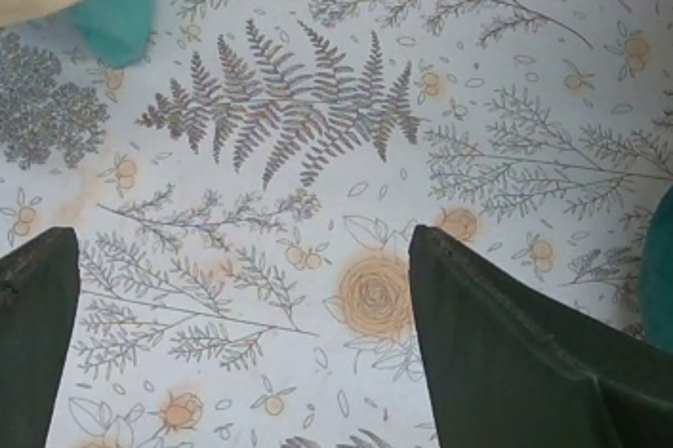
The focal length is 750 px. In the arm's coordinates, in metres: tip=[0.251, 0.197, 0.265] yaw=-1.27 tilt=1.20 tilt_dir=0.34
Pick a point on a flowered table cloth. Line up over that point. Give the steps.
Flowered table cloth: pixel (357, 79)
Going straight down, the gripper lands at: (296, 340)
Gap right in the image ≈ 0.037 m
Gap up in the image ≈ 0.143 m
Image right, in the arm's axes = (cos(yaw), sin(yaw)) = (cos(-1.27), sin(-1.27)) = (0.296, -0.955)
Image up, in the arm's axes = (-sin(yaw), cos(yaw)) = (0.955, 0.296)
Move = gap right × image right + gap up × image up = 0.037 × (0.296, -0.955) + 0.143 × (0.955, 0.296) = (0.148, 0.007) m
Target = tip + move = (0.251, 0.197) + (0.148, 0.007) = (0.399, 0.204) m
Length of the move = √(0.148² + 0.007²) = 0.148 m
Lined up before moving (within 0.02 m)? 0.148 ≥ 0.02, so no
